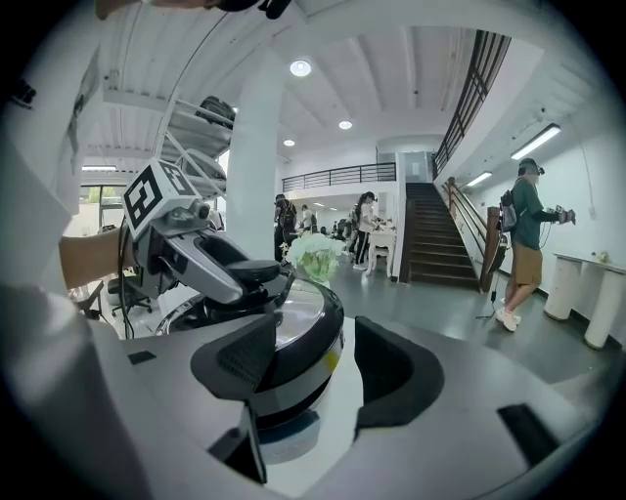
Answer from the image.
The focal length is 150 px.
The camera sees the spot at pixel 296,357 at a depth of 10 cm.
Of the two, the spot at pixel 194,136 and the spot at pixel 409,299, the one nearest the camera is the spot at pixel 194,136.
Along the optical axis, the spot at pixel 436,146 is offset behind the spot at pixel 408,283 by 253 cm.
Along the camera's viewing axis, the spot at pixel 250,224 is 88 cm out.
